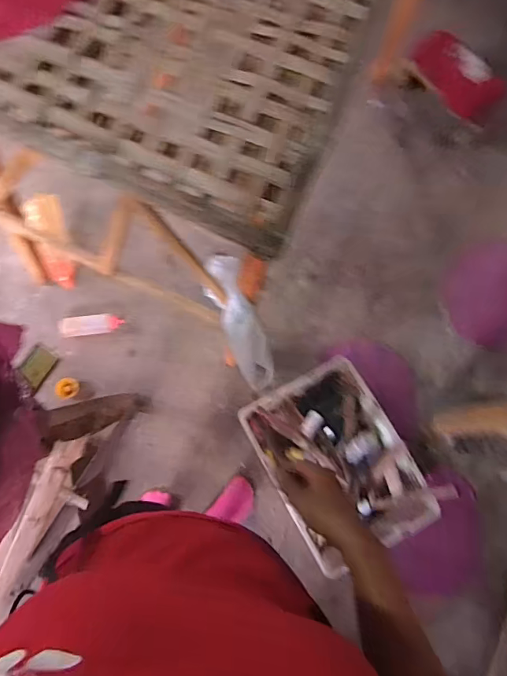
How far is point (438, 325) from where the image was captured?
156.9 cm

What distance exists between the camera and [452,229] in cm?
167.1

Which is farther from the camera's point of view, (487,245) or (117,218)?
(487,245)

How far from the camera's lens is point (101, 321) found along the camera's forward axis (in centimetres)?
140.6

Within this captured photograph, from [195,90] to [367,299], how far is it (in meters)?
1.112

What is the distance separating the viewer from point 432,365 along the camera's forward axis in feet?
4.891

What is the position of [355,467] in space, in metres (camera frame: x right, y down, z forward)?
(0.259, 0.347, 1.255)

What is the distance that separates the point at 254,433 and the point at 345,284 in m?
0.586

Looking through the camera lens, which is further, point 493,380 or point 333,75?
point 493,380

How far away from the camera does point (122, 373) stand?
1380mm

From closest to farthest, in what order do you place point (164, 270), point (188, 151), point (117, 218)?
1. point (188, 151)
2. point (117, 218)
3. point (164, 270)

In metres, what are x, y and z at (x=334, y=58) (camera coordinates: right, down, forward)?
(0.088, -0.326, 0.564)

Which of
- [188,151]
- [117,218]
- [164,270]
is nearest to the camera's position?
[188,151]

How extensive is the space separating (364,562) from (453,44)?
1748mm

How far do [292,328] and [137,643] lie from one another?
4.470 feet

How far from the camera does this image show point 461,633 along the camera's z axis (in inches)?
53.30

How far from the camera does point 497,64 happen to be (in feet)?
5.664

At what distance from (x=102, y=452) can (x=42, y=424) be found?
23.48 inches

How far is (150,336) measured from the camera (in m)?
1.400

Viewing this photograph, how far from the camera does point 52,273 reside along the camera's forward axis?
1.403 meters

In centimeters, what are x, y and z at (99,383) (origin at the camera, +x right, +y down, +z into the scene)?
(-49.3, 14.7, 137.2)

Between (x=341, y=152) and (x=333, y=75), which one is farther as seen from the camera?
(x=341, y=152)

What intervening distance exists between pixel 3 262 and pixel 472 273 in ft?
4.905
